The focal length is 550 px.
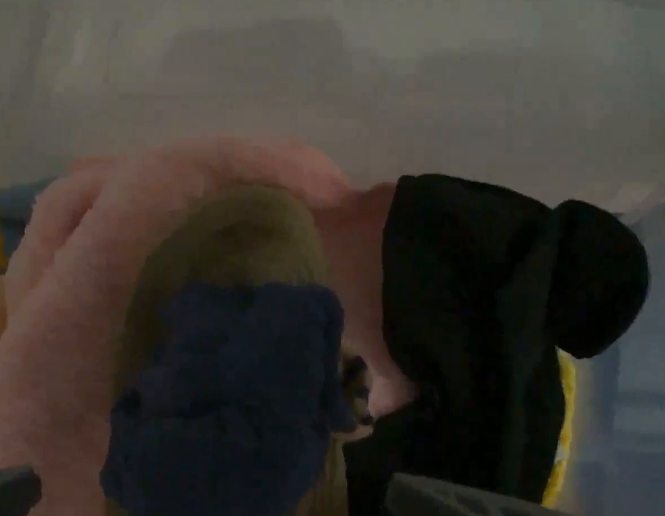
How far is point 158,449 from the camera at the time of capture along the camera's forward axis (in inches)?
5.40

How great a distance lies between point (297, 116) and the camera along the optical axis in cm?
32.5

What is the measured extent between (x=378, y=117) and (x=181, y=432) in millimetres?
232

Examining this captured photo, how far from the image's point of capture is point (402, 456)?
7.56 inches

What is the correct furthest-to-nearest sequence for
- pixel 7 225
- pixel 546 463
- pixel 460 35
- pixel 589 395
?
pixel 460 35 > pixel 589 395 > pixel 7 225 > pixel 546 463

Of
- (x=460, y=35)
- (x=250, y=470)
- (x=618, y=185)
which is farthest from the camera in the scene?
(x=460, y=35)

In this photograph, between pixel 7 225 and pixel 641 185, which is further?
pixel 641 185

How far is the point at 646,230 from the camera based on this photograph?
30.3cm

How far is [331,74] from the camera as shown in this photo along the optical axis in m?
0.331

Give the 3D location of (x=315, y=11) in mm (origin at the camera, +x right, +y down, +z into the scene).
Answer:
(-7, -151, 343)

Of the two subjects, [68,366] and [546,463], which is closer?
[68,366]

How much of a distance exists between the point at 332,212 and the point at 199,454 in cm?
10.7

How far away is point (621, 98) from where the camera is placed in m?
0.318

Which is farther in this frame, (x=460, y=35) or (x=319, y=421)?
(x=460, y=35)

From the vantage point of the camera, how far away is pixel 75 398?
0.176 meters

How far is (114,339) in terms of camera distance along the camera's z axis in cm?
18.2

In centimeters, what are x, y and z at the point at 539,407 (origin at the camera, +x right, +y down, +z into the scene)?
(7.6, 5.3, 20.3)

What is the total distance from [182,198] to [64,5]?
27.5 cm

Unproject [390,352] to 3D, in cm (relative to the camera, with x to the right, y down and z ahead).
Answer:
(2.2, 3.3, 20.1)

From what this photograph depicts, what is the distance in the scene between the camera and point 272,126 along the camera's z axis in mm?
324

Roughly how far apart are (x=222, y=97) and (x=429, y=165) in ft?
0.420

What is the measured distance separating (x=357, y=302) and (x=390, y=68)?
17.6 centimetres

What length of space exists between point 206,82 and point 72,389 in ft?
0.733
